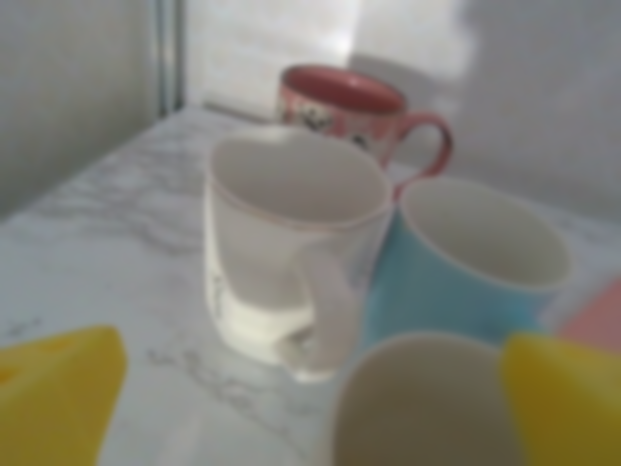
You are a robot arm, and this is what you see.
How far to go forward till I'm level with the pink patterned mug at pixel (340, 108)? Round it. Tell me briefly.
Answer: About 6 inches.
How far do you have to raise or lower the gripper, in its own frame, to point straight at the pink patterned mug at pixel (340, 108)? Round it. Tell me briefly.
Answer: Move 1 inch up.
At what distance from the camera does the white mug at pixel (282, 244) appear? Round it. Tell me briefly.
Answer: Roughly 6 inches from the viewpoint.
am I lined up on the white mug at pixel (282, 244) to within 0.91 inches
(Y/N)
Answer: Y.
